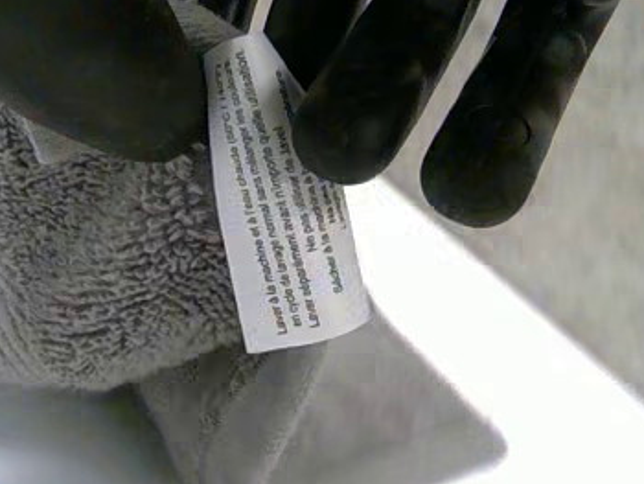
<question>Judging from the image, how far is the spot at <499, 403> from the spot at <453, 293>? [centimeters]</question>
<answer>12.2 cm</answer>
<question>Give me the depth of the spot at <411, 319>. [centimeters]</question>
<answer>46.1 cm</answer>
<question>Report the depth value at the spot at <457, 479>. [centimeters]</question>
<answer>33.1 cm</answer>
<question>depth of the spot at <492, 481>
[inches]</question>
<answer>13.9 in</answer>
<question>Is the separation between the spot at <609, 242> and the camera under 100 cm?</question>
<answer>yes</answer>
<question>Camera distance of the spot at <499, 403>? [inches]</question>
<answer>17.1 in</answer>
